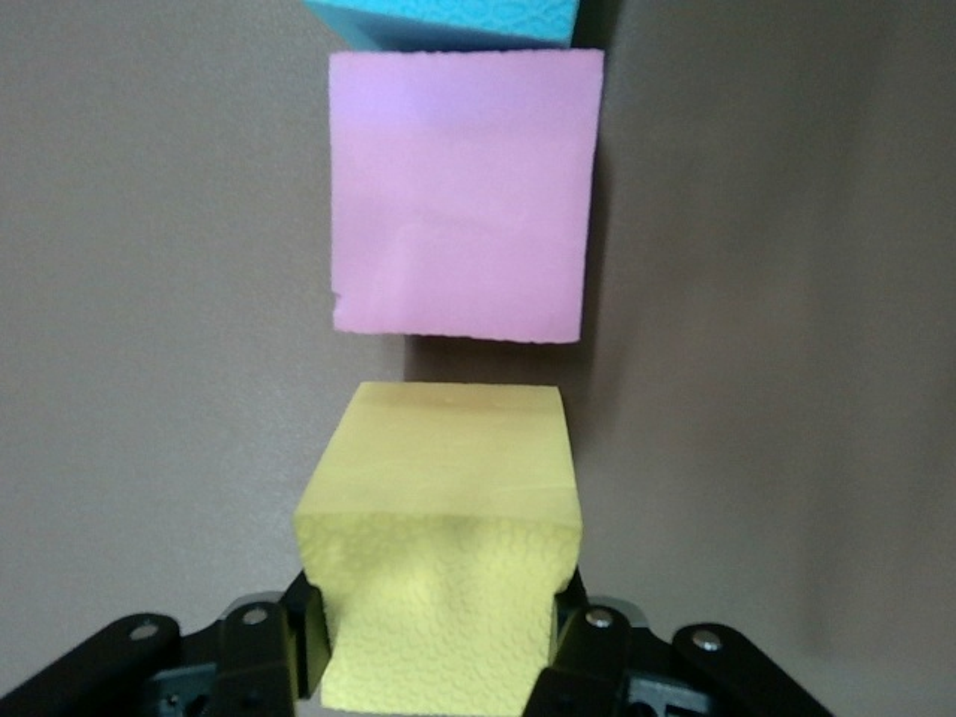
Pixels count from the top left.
Operator: Tell me if the pink block near (463, 150) would slide into a 10 centimetres opening without touching the sides. Answer in JSON.
Robot: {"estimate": true}
